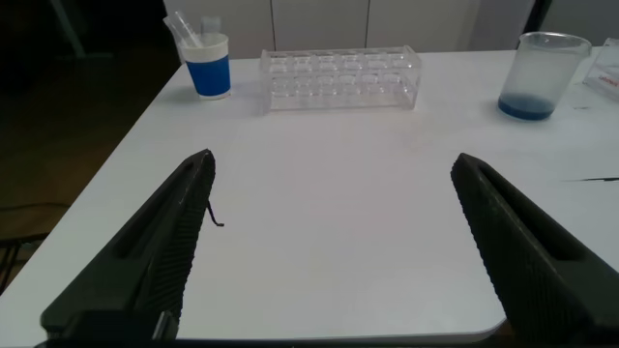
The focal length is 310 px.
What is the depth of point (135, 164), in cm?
40.2
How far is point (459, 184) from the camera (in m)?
0.110
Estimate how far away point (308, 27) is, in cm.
132.6
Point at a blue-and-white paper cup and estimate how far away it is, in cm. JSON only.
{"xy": [205, 58], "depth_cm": 48.3}
